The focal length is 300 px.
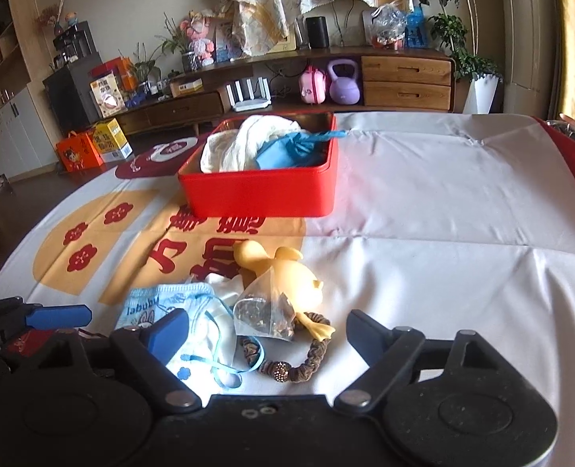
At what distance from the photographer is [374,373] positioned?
0.216 ft

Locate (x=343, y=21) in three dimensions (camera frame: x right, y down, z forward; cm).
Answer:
(37.1, -133.8, 149.3)

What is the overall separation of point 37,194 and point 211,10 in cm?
213.2

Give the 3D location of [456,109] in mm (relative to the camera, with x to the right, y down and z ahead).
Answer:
(1002, -729, 1425)

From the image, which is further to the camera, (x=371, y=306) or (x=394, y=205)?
(x=394, y=205)

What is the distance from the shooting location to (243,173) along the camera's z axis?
316 millimetres

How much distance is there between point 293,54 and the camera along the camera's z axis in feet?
4.939

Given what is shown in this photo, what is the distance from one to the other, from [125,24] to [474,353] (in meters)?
2.622

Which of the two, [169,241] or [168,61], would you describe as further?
[168,61]

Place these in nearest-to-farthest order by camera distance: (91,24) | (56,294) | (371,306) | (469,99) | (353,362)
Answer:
(353,362)
(371,306)
(56,294)
(469,99)
(91,24)

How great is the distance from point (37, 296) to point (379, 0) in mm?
1936

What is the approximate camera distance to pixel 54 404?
0.130 ft

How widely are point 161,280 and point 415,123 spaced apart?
510 millimetres

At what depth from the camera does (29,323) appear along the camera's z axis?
0.480ft

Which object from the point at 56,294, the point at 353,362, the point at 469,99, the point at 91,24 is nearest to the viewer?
the point at 353,362

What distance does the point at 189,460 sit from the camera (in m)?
0.036

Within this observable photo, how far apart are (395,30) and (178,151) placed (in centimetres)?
145.4

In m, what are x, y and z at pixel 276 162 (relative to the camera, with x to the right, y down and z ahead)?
(-0.013, -0.086, 0.354)

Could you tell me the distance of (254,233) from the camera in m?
0.331

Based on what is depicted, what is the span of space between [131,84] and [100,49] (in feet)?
1.698

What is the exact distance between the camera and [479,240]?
27.3 cm

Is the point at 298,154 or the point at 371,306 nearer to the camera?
the point at 371,306

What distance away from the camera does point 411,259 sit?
263 millimetres
